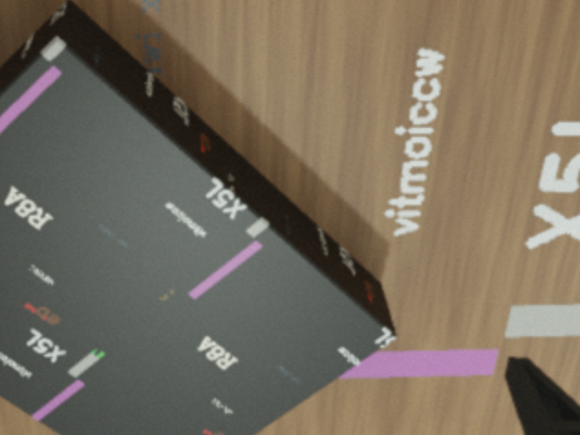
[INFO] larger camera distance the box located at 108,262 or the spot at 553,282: the spot at 553,282
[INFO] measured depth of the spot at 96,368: 302 millimeters
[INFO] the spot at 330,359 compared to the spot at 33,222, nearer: the spot at 33,222
